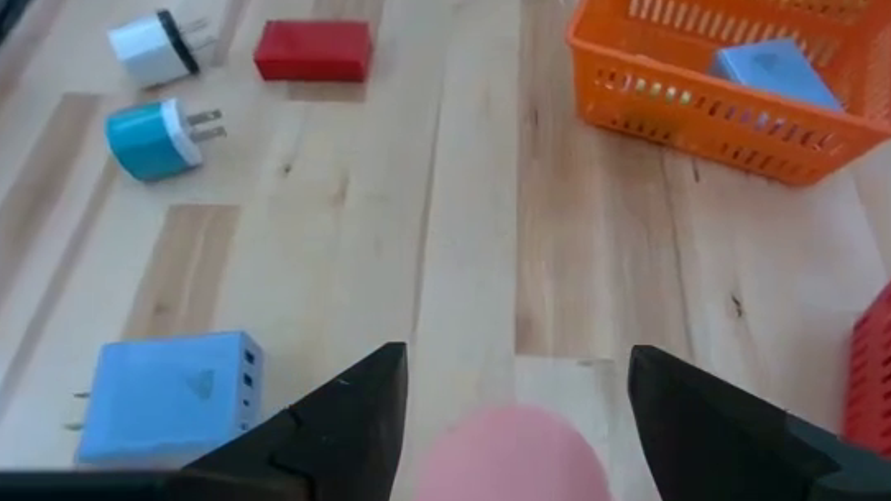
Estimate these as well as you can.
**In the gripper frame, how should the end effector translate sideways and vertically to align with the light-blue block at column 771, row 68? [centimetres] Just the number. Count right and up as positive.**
14.5, 6.0

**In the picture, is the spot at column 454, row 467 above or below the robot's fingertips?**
below

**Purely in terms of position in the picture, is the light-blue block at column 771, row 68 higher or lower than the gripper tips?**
higher

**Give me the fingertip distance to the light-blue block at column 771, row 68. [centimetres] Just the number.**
25.3

